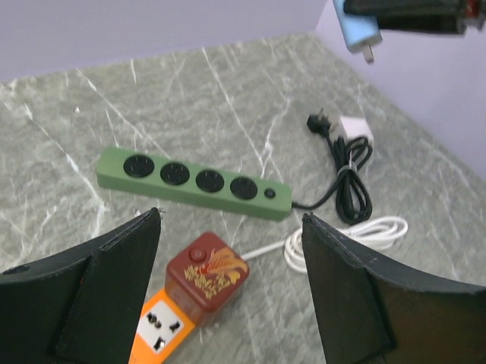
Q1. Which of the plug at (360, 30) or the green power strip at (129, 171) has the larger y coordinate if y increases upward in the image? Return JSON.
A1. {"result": "the plug"}

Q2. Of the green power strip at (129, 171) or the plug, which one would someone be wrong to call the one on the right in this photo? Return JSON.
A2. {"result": "the green power strip"}

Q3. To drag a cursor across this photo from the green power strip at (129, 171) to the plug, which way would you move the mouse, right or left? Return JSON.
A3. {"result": "right"}

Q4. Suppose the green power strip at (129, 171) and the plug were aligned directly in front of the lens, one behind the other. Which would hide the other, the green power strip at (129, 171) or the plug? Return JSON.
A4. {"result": "the plug"}

